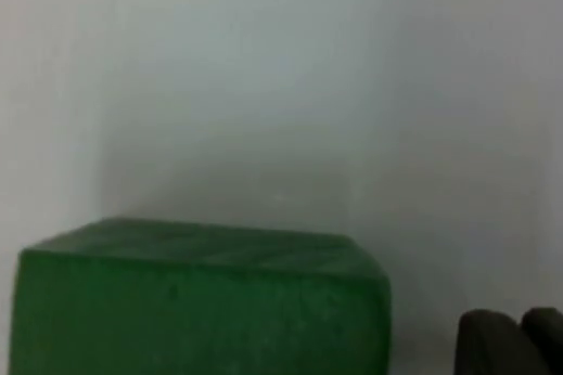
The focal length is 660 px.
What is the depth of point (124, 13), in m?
0.136
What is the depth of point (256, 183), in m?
0.135
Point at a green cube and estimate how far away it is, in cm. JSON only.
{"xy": [202, 330], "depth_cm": 8.5}
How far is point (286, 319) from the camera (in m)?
0.085
